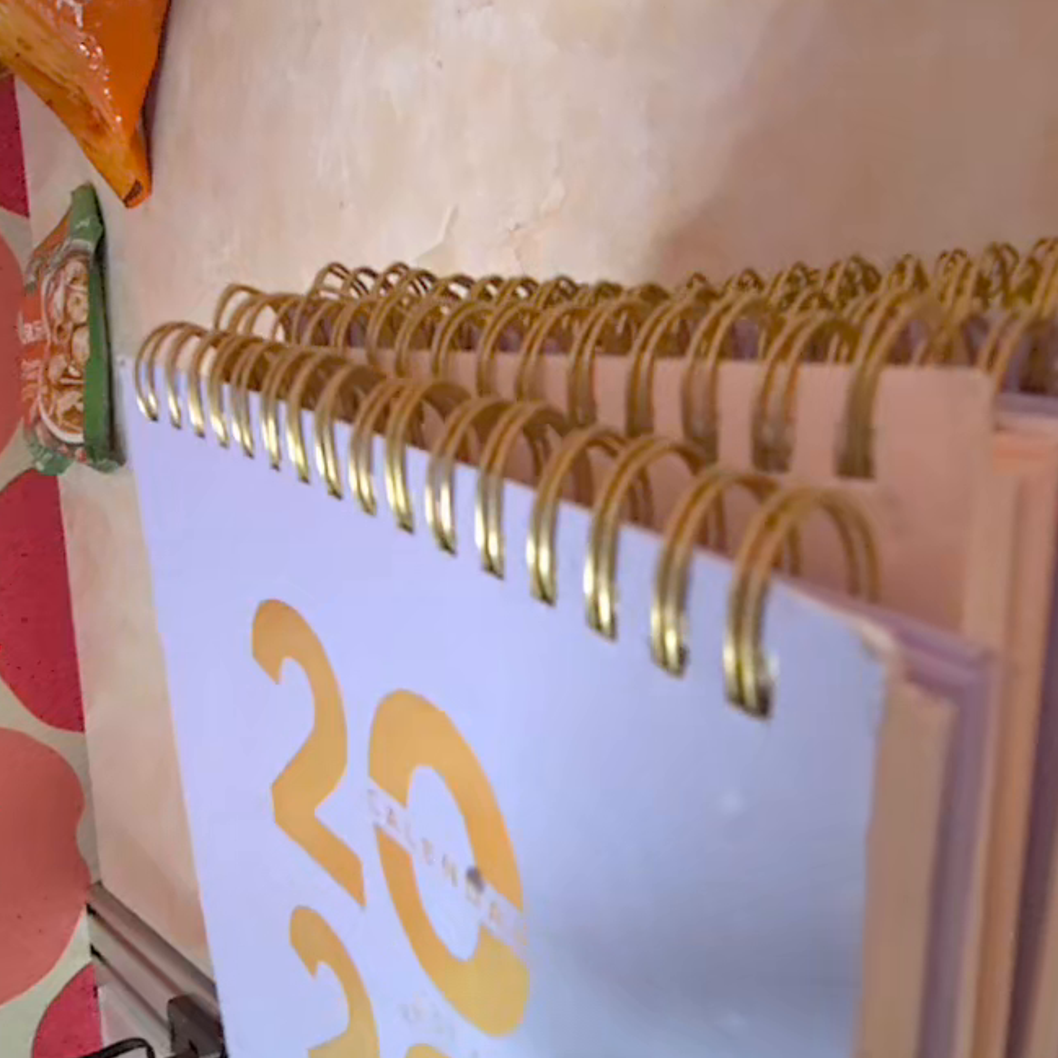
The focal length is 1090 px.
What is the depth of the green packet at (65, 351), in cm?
58.7
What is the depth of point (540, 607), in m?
0.114
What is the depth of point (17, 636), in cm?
77.7
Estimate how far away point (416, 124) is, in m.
0.325
